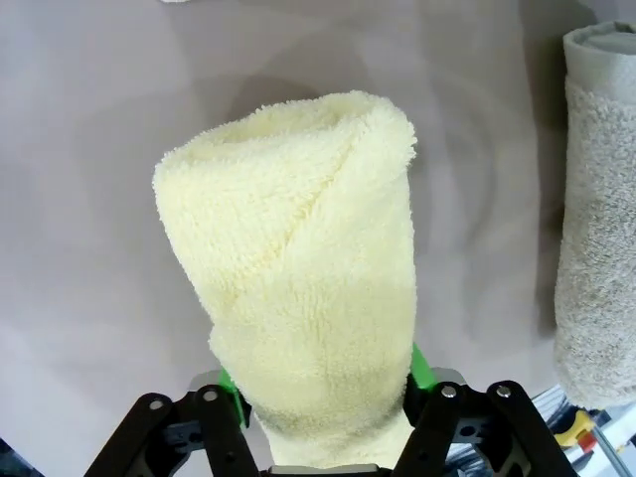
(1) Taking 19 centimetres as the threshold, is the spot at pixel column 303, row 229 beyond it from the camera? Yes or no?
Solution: No
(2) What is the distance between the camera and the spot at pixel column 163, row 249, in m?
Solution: 0.150 metres.
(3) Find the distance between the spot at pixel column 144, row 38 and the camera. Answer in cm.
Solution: 11.1 centimetres or so.
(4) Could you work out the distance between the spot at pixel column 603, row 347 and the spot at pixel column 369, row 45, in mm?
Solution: Estimated: 183 millimetres.
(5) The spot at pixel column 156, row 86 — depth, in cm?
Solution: I'd say 12.1 centimetres.
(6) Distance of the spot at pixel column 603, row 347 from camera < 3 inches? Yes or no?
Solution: No
